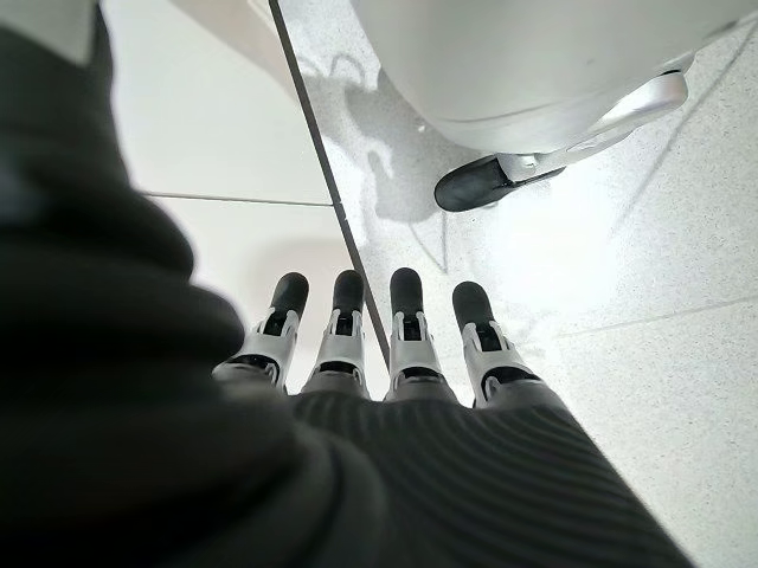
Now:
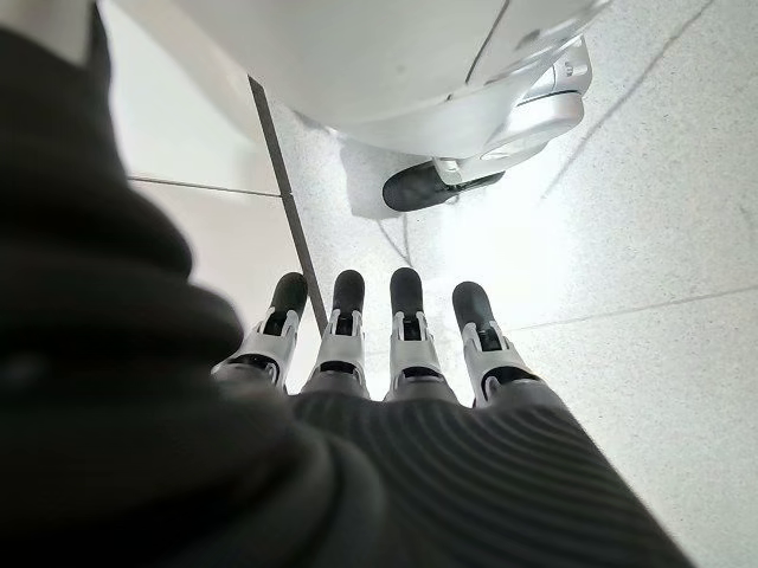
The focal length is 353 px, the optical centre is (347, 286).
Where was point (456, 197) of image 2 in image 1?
[514, 193]
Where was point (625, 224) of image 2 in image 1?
[710, 210]
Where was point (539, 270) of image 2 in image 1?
[612, 265]
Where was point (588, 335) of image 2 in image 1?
[672, 334]
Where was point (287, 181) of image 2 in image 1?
[336, 189]
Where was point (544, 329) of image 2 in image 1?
[621, 329]
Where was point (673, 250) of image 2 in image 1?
out of view
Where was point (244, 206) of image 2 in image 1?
[300, 217]
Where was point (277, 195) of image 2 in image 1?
[330, 205]
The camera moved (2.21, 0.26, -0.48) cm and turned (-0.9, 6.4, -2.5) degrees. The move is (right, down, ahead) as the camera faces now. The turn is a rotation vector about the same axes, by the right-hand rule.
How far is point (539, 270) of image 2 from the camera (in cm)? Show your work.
Same point in image 1: (612, 265)
Lens distortion: small
Without the rotation = (612, 265) rotated by (0.9, -6.4, 2.5) degrees = (556, 271)
Disparity in x = 556 - 539 = 17 px
Pixels from centre = 556 - 347 = 209 px
Depth = (focal length × move right - pixels from centre × move ahead) / disparity = (353 × 2.21 - 209 × (-0.48)) / 17 = (780.13 - (-100.32)) / 17 = 880.45 / 17 = 51.8 cm
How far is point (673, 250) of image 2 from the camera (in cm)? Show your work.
Same point in image 1: out of view, so can't triangulate
Depth by eye ≈ 47.4 cm
